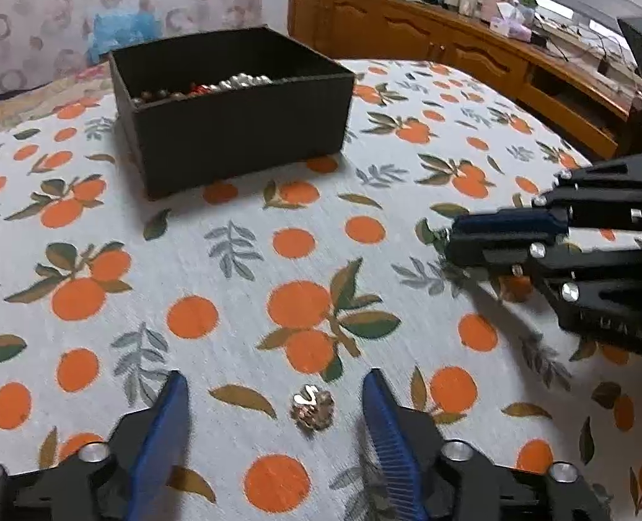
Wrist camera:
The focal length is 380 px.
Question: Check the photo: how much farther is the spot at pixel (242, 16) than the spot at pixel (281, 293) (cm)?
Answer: 164.8

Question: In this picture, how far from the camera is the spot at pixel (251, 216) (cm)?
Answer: 19.4

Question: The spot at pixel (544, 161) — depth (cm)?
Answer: 30.5

